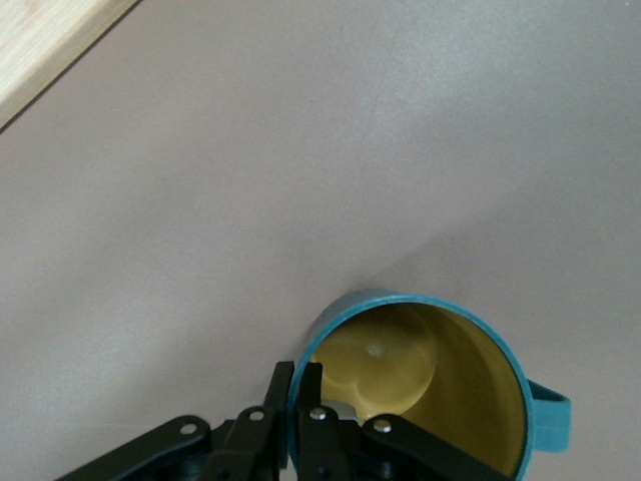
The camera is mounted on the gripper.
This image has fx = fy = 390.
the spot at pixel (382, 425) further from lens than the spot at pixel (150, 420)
no
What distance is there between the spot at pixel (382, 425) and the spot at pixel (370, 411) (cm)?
10.7
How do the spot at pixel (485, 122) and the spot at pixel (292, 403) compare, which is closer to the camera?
spot at pixel (292, 403)
